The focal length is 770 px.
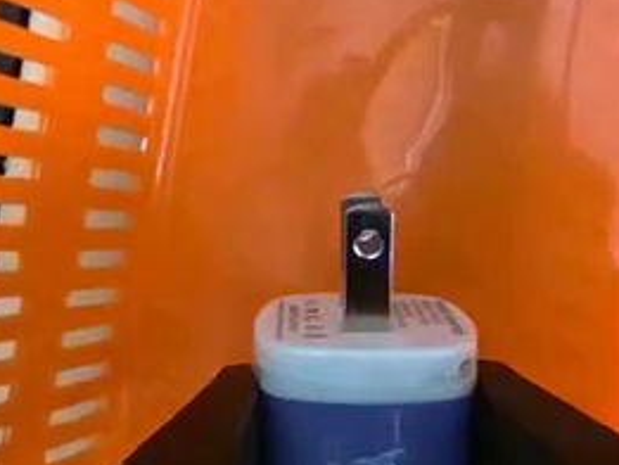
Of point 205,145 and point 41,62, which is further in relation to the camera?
point 205,145

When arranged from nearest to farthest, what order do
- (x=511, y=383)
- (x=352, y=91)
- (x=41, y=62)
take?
(x=511, y=383), (x=41, y=62), (x=352, y=91)

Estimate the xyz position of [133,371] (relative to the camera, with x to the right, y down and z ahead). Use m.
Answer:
(-0.035, 0.028, 0.152)

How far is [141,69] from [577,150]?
0.257ft

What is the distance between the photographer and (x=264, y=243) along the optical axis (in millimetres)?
145

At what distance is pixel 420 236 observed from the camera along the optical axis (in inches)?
5.46

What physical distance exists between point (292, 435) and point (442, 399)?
0.02m

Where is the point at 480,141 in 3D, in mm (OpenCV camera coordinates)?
(30, -16, 135)

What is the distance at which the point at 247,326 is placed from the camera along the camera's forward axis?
0.15 metres

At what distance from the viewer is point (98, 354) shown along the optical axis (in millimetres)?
147

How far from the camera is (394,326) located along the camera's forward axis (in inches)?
4.09

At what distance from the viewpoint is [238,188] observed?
0.15 metres

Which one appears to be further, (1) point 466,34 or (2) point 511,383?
(1) point 466,34

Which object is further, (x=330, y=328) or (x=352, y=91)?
(x=352, y=91)

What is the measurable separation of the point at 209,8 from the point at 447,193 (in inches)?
2.22

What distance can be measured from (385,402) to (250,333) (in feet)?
0.17

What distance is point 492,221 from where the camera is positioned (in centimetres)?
13.5

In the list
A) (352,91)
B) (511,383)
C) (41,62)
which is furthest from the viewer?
(352,91)

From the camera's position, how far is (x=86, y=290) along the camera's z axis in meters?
0.14

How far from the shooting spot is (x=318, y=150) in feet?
0.47

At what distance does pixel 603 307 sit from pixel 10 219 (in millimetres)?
99

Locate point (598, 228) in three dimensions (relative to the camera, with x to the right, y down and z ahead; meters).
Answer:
(0.049, -0.001, 0.130)
